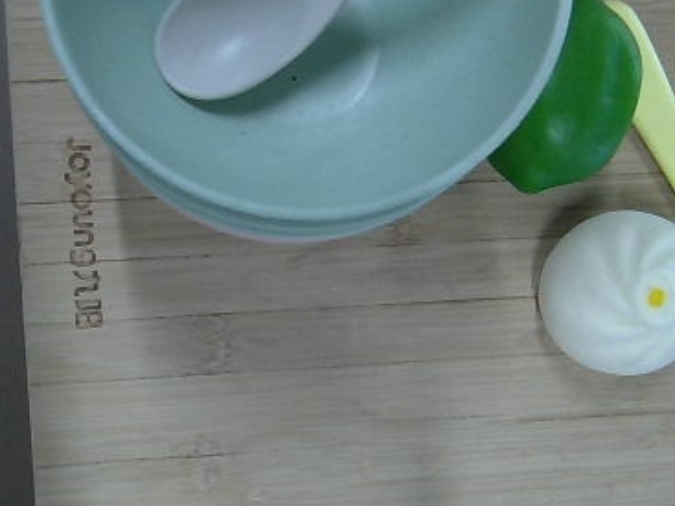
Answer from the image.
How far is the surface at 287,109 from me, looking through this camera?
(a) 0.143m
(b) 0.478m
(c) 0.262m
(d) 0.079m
(c) 0.262m

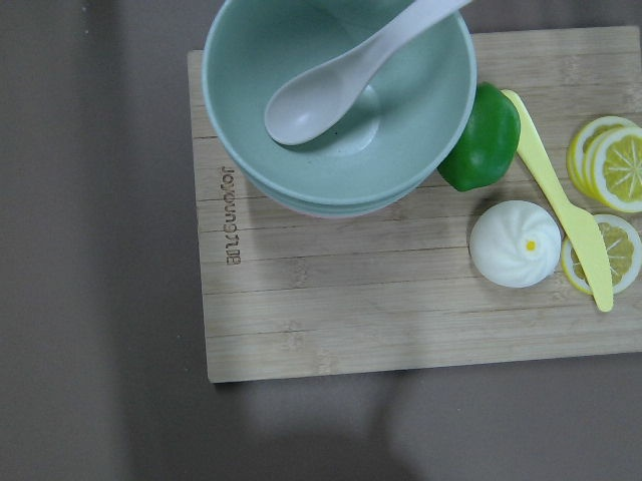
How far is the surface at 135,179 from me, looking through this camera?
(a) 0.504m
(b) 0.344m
(b) 0.344m

